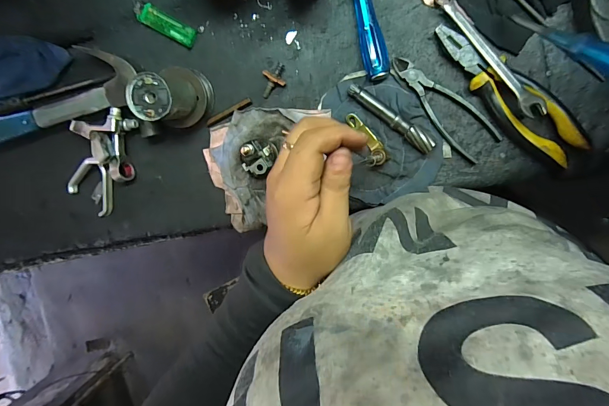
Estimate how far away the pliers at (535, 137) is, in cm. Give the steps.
Edges: (434, 30), (584, 161)
Real size across the line of sight ~ 21.8 cm
Apparent size = sqrt((584 - 434)**2 + (161 - 30)**2) = 199 px
Focal length ~ 340 px
Distance from the camera = focal length * real size / apparent size = 340 * 21.8 / 199 = 37.2 cm
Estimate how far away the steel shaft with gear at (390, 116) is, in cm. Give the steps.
Edges: (350, 85), (432, 150)
Real size across the line of sight ~ 12.0 cm
Apparent size = sqrt((432 - 350)**2 + (150 - 85)**2) = 105 px
Distance from the camera = focal length * real size / apparent size = 340 * 12.0 / 105 = 38.9 cm
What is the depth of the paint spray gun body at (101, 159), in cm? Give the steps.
Edges: (110, 108), (105, 217)
Real size across the line of sight ~ 14.2 cm
Apparent size = sqrt((110 - 105)**2 + (217 - 108)**2) = 109 px
Distance from the camera = focal length * real size / apparent size = 340 * 14.2 / 109 = 44.3 cm
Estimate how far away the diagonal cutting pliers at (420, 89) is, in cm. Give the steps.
Edges: (393, 58), (501, 140)
Real size across the line of sight ~ 15.5 cm
Apparent size = sqrt((501 - 393)**2 + (140 - 58)**2) = 136 px
Distance from the camera = focal length * real size / apparent size = 340 * 15.5 / 136 = 38.8 cm
